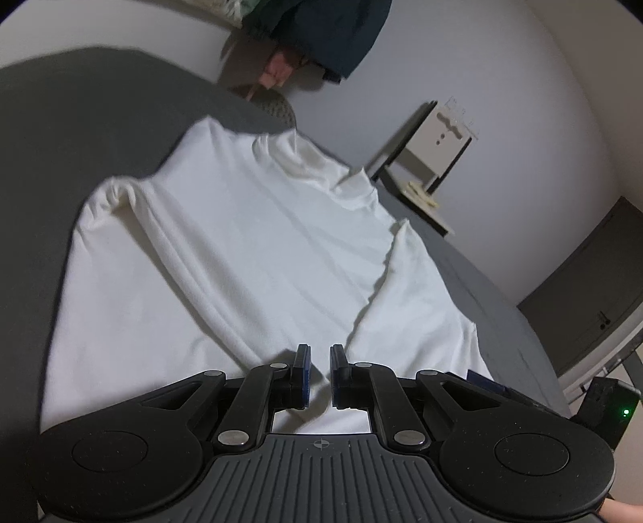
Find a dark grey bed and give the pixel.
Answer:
(80, 128)

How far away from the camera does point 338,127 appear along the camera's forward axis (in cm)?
153.5

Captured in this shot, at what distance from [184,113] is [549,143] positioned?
7.816ft

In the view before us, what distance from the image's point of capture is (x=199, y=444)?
0.058 metres

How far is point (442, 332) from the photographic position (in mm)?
319

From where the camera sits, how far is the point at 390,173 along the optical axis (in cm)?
149.1

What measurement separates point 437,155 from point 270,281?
5.755ft

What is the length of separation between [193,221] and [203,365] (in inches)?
3.44

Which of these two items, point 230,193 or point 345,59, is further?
point 345,59

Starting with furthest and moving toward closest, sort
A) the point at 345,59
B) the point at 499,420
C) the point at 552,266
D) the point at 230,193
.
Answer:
1. the point at 552,266
2. the point at 345,59
3. the point at 230,193
4. the point at 499,420

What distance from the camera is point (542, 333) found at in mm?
2305

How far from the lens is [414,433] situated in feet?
0.201

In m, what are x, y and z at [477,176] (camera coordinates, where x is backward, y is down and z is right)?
(-1.761, -0.703, 1.036)

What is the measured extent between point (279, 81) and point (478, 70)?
1.192 m

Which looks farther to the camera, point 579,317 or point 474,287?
point 579,317

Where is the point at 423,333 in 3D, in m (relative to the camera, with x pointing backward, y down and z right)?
(-0.285, 0.052, 0.099)

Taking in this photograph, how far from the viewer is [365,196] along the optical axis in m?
0.444

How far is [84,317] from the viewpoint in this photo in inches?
3.72
